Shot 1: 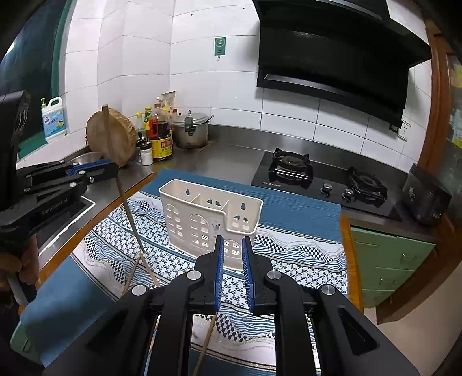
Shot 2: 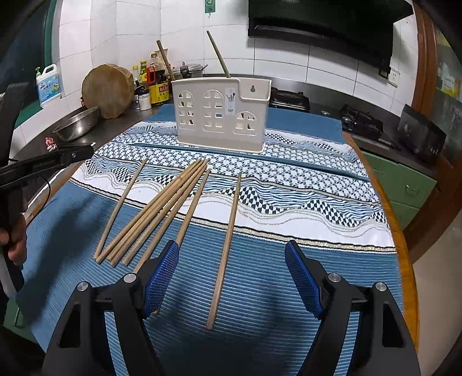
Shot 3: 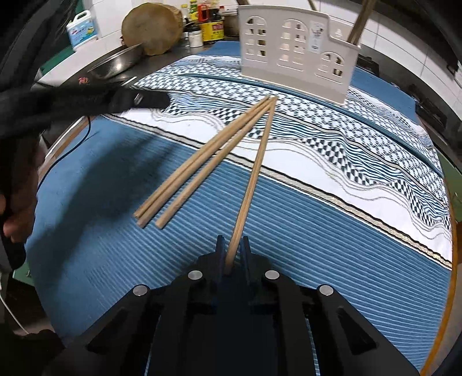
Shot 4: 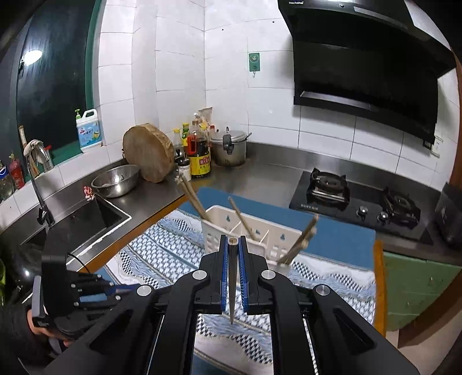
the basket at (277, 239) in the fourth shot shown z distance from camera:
32.8cm
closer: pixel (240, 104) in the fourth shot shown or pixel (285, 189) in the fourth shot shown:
pixel (285, 189) in the fourth shot shown
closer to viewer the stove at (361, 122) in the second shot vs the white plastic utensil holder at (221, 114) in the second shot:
the white plastic utensil holder
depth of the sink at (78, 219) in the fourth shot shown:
64.0cm
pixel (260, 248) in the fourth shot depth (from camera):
28.0cm
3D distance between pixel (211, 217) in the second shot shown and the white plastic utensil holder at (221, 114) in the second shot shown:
19.2cm
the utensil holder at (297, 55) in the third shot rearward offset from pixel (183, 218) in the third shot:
4.0cm
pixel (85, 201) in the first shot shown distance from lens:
52.6cm
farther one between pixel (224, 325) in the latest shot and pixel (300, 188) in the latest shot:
pixel (300, 188) in the latest shot
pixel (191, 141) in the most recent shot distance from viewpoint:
84.0cm
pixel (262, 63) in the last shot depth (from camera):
82.9cm
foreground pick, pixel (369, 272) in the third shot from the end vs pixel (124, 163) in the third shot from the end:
pixel (369, 272) in the third shot from the end
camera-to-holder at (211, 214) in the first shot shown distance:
28.8cm
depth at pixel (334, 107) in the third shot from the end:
86.9cm
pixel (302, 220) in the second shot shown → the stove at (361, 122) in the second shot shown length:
81.9cm
